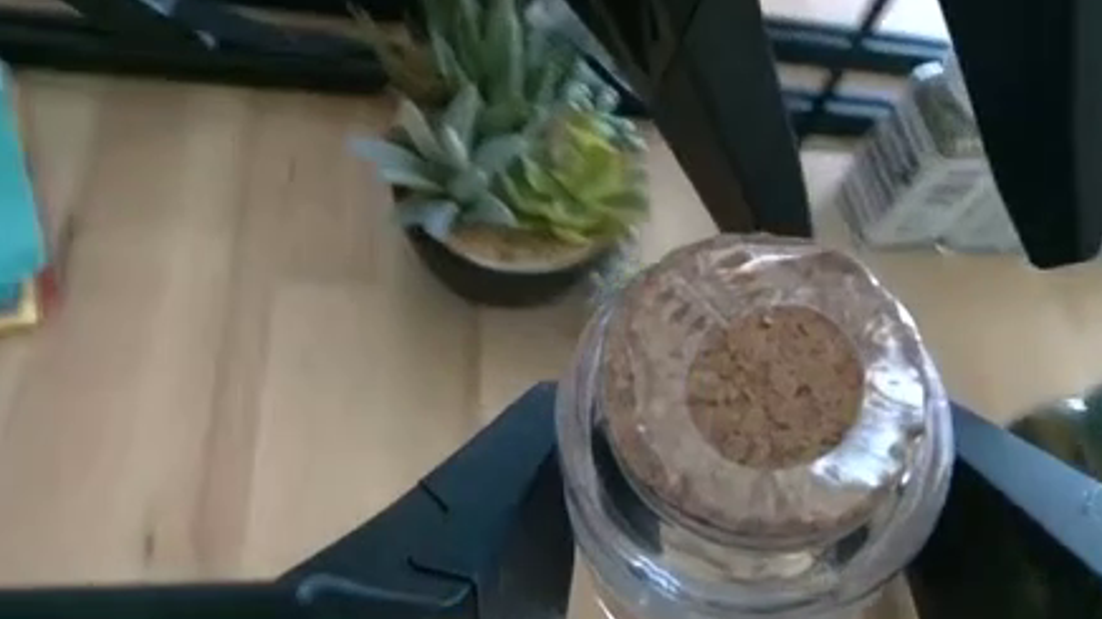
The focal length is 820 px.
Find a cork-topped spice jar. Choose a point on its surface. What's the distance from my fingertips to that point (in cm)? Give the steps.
Where the fingertips would meet: at (733, 414), depth ≈ 10.9 cm
Cork-topped spice jar: at (749, 408), depth ≈ 7.2 cm
Ahead = object depth - fingertip depth = 7.2 - 10.9 = -3.7 cm
Right of the fingertips ≈ -0.2 cm
Down from the fingertips ≈ -0.7 cm
Straight-line distance = sqrt(ahead^2 + right^2 + down^2) = sqrt((-3.7)^2 + (-0.2)^2 + (-0.7)^2) = 3.8 cm
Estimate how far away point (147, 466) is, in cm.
30.3
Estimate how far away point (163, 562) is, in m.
0.29
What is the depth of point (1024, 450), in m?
0.08
